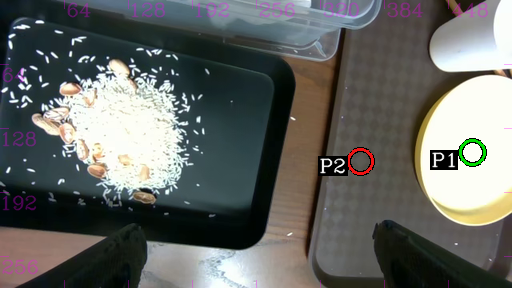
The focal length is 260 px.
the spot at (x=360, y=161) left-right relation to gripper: Right.
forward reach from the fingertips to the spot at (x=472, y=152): 22 centimetres.
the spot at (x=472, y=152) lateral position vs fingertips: Right 28 centimetres.
